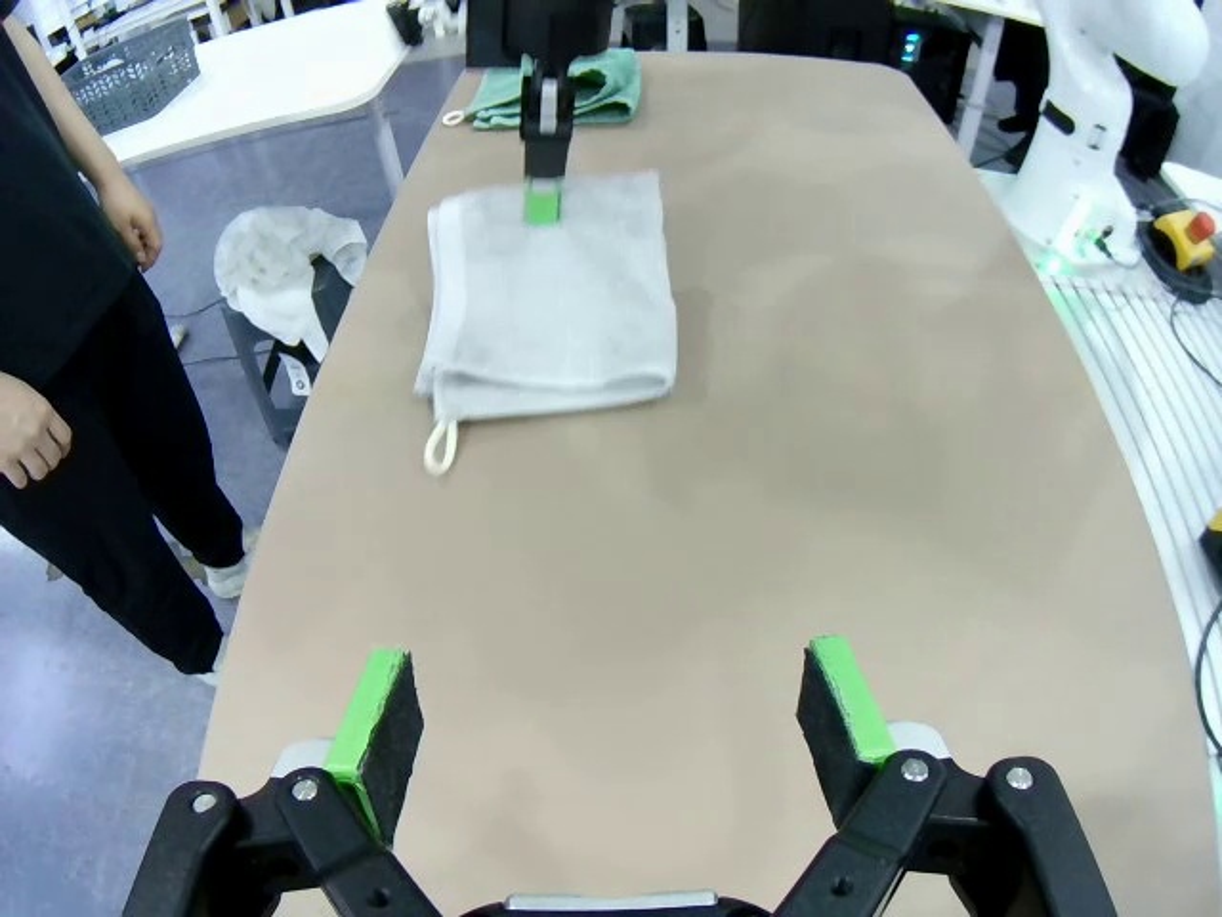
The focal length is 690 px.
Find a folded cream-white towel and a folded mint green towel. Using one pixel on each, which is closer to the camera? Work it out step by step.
Folded cream-white towel: at (554, 297), depth ~ 46.5 cm
Folded mint green towel: at (606, 81), depth ~ 67.6 cm
Compare the depths: 46.5 < 67.6
Closer: folded cream-white towel
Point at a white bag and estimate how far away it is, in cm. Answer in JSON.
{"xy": [275, 249], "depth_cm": 126.3}
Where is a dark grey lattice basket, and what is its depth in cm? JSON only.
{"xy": [132, 73], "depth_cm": 86.4}
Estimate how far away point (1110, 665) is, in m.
0.33
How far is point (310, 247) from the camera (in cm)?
128.9
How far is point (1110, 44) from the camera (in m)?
0.52
